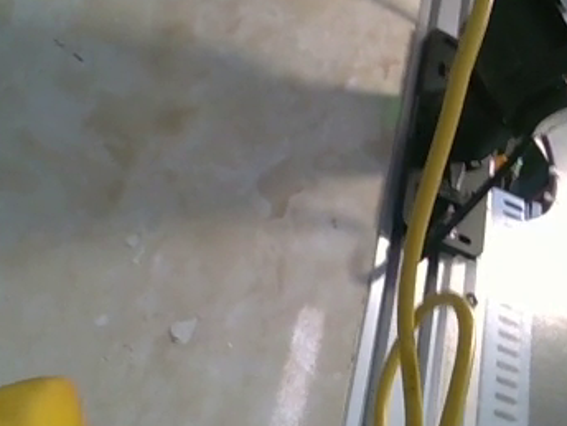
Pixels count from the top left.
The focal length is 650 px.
Could you estimate how far the surface at 272,60 is from the camera? A rough figure will do.
46 cm
What depth would a depth sensor at the camera report for the surface at 261,73? A rough figure will do.
45 cm
Would the surface at 162,187 be farther from the viewpoint than the surface at 33,359?
Yes
distance from camera to the surface at 33,298? A rough figure will do.
34 cm
